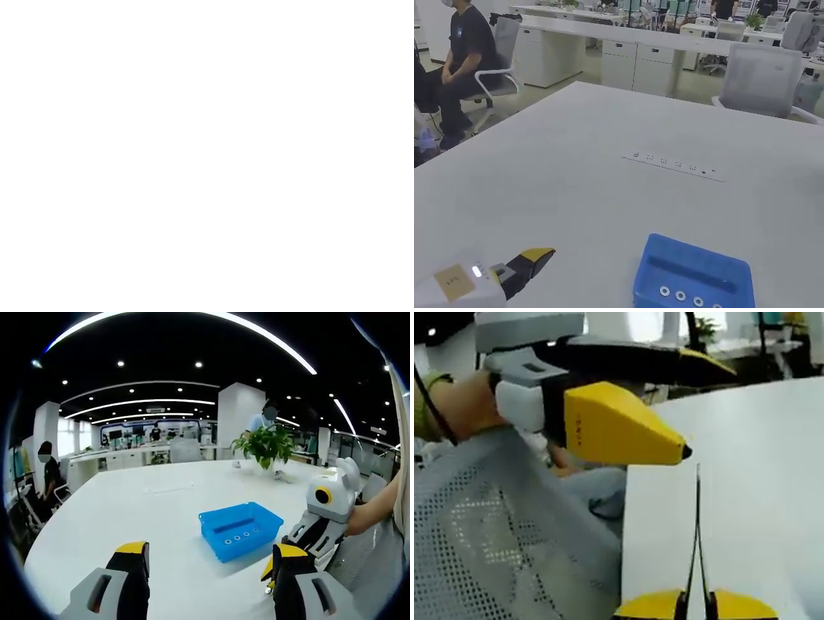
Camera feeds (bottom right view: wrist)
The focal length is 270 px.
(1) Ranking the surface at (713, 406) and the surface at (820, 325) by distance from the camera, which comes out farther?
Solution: The surface at (820, 325), I'd say.
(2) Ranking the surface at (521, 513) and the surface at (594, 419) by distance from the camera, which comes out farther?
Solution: The surface at (521, 513), I'd say.
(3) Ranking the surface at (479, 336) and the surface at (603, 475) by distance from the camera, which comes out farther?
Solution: The surface at (603, 475), I'd say.
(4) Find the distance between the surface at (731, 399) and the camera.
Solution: 55.7 centimetres.
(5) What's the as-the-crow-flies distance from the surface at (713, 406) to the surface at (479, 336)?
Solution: 49.4 centimetres or so.
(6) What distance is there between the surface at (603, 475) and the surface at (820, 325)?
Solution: Around 439.4 centimetres, point to point.
